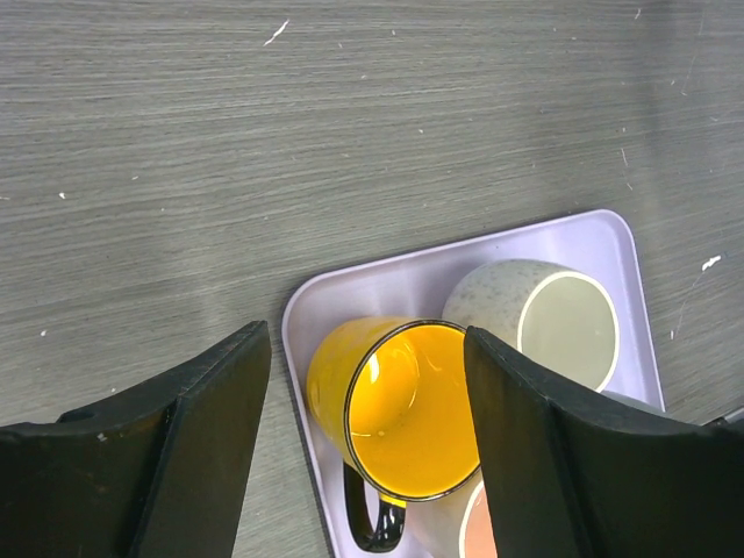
Query: I need the distance between the fingertips and the lilac tray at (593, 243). (in cm) A rough figure will do. Format: JSON
Result: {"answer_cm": 30}
Query: Which direction, left or right, aligns the end effector with the yellow cup? Format: JSON
Result: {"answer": "right"}
Query: Please estimate how far the yellow cup lies ahead of the gripper tips along its pointing axis. (in cm) A rough figure will do. Format: JSON
Result: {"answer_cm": 4}
